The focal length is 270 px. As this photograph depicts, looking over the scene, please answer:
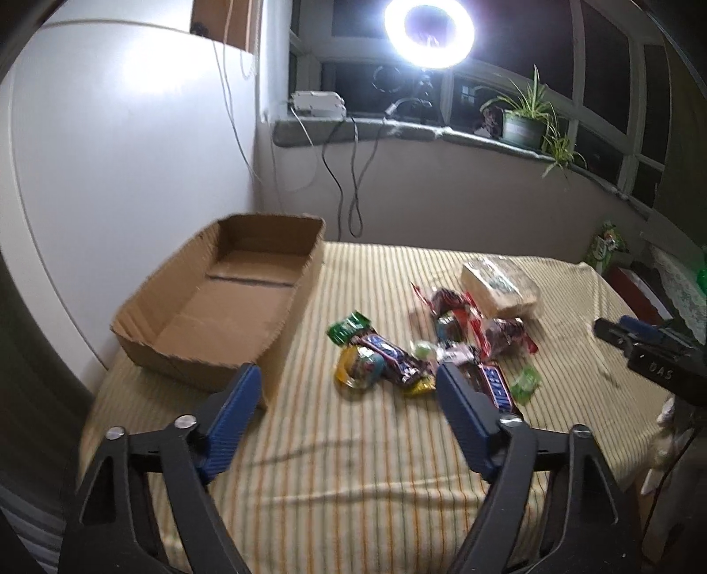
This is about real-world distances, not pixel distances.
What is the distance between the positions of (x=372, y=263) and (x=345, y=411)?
0.232 metres

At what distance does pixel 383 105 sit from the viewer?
1195 millimetres

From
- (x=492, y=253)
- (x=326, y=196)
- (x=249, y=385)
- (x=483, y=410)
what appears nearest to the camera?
(x=483, y=410)

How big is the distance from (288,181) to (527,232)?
74.2 centimetres

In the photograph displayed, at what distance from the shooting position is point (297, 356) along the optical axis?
25.7cm

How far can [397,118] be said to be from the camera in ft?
2.068

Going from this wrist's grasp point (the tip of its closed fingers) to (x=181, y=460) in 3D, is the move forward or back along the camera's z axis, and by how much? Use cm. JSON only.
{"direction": "back", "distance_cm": 8.0}

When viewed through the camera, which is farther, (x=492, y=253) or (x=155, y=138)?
(x=492, y=253)

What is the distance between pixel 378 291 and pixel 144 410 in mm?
301

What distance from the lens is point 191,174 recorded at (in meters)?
0.369

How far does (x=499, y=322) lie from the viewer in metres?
0.258

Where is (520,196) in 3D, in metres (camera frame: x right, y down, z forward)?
(0.505, -0.285, 0.652)

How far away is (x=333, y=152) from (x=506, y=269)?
1.666 feet

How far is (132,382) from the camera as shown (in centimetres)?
20.3

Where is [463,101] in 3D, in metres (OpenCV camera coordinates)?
(0.594, -0.993, 1.058)

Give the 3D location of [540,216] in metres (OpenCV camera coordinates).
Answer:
(0.605, -0.242, 0.680)

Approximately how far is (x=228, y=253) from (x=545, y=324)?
476 mm

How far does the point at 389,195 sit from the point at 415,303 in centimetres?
44.8

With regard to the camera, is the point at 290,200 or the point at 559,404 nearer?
the point at 559,404

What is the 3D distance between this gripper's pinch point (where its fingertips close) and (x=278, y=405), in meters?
0.117

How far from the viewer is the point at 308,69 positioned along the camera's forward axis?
0.986 m

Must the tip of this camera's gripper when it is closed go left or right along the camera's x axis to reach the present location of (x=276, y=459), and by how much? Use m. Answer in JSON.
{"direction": "left", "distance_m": 0.054}

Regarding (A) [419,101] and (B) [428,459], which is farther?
(A) [419,101]

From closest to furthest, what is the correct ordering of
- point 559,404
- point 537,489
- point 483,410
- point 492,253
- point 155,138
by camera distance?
1. point 483,410
2. point 537,489
3. point 559,404
4. point 155,138
5. point 492,253

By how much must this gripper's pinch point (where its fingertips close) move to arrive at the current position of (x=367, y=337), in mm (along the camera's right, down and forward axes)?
(18, 8, 132)

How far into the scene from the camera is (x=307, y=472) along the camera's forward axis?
0.167 meters

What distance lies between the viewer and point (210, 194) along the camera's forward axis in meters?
0.443
